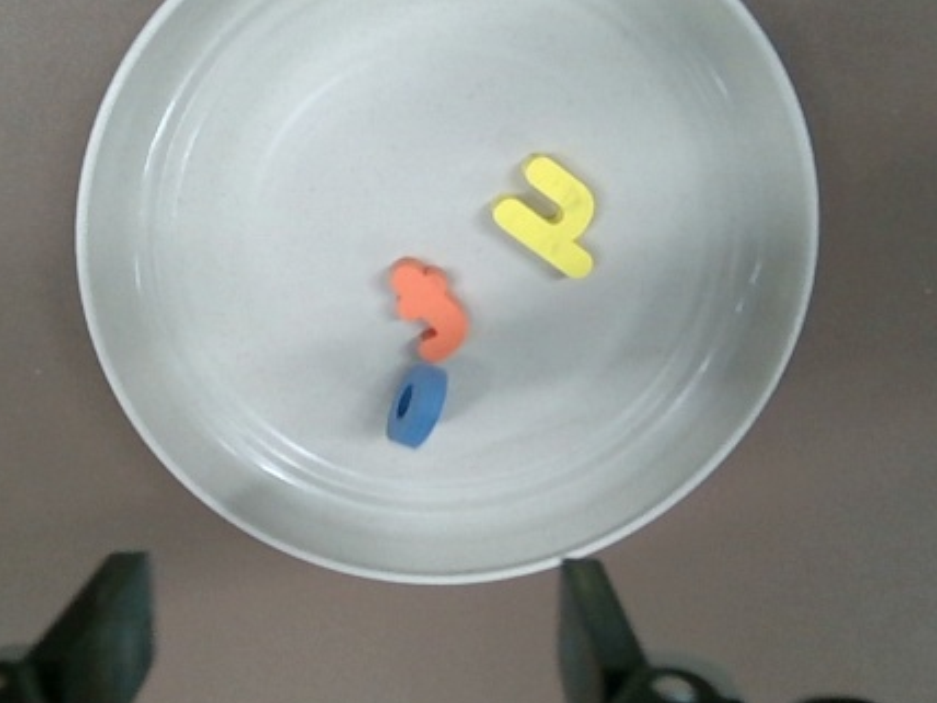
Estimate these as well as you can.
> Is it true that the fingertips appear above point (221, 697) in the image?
Yes
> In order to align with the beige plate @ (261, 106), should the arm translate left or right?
Left
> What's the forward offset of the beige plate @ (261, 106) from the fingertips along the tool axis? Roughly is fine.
8 cm
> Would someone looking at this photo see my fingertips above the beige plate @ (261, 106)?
No
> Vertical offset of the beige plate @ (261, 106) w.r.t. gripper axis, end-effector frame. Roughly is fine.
Up 10 cm
